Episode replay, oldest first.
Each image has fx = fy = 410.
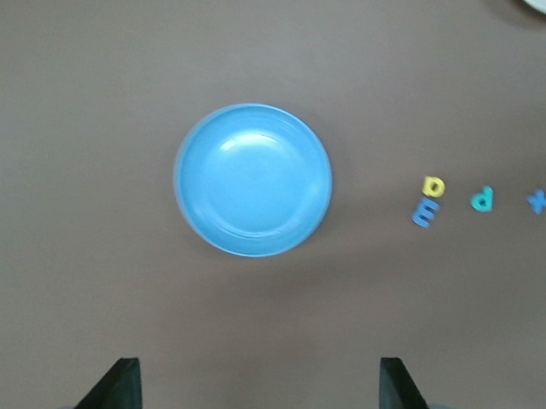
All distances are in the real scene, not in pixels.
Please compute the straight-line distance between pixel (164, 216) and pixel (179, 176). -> 7.0 centimetres
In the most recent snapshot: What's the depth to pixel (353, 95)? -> 52.1 centimetres
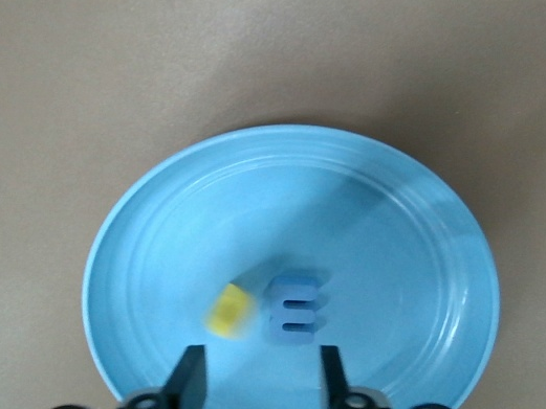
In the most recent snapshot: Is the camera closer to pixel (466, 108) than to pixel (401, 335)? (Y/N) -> Y
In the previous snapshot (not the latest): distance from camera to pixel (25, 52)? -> 52.8 centimetres
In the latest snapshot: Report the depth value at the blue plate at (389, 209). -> 18.5 centimetres
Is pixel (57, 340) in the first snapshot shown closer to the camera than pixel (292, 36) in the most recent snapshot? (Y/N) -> N
